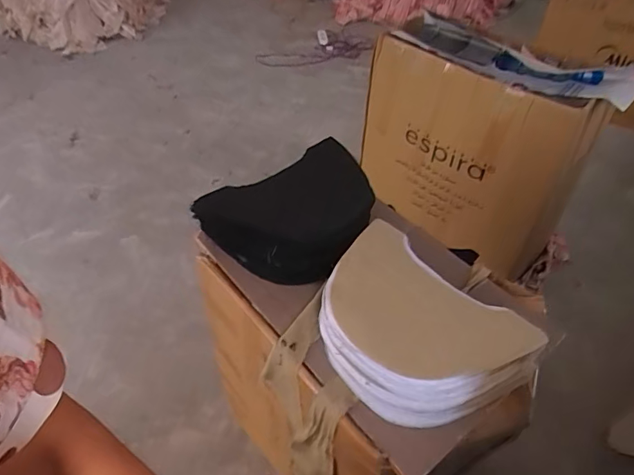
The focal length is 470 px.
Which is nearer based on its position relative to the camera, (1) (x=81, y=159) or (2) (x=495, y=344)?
(2) (x=495, y=344)

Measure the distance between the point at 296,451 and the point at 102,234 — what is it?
1.312 metres

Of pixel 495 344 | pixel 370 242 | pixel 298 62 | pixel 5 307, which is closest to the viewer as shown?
pixel 5 307

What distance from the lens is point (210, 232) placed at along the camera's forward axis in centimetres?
84.1

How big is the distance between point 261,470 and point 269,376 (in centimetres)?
57.3

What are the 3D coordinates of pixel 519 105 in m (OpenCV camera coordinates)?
(0.539, -0.352, 1.242)

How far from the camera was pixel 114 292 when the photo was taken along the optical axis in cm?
158.2

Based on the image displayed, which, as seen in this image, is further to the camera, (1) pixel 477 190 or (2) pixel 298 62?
(2) pixel 298 62

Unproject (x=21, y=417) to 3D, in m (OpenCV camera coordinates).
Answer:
(-0.150, 0.091, 0.235)

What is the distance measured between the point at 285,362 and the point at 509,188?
3.028 ft

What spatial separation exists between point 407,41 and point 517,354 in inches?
41.59

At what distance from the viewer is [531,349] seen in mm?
608

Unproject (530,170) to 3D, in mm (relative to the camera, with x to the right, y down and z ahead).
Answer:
(585, -184, 1276)

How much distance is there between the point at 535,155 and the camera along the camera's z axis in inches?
49.02

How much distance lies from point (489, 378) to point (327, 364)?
0.748 ft

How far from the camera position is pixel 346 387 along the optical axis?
674 millimetres

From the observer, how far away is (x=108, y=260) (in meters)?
1.668

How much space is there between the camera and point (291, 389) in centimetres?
74.7

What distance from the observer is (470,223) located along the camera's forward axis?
1478 millimetres

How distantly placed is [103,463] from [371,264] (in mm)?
477

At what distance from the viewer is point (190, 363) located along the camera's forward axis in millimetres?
1377

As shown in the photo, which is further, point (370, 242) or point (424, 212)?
point (424, 212)

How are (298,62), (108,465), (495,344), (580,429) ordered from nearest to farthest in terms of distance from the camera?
(108,465), (495,344), (580,429), (298,62)
